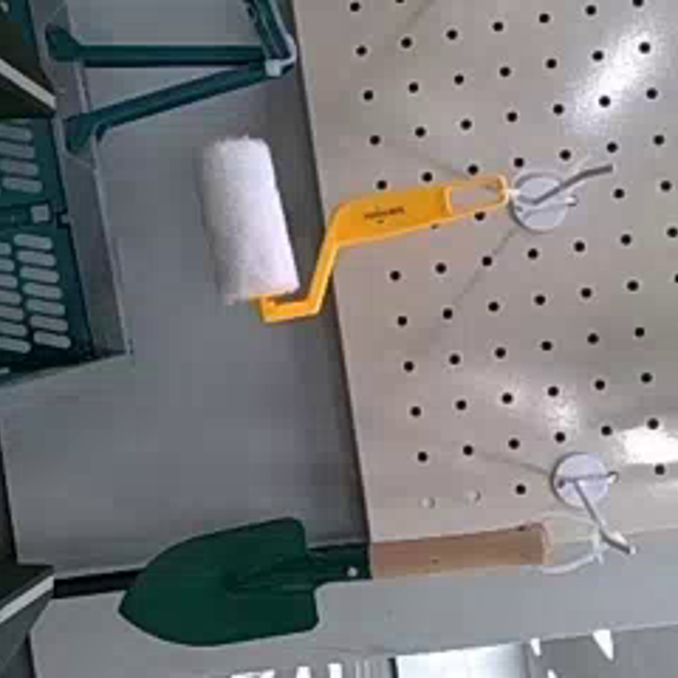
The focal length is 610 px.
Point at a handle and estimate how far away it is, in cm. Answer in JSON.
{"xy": [515, 546], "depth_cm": 29.9}
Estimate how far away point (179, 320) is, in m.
0.428
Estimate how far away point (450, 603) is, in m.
0.416
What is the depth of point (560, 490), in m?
0.380
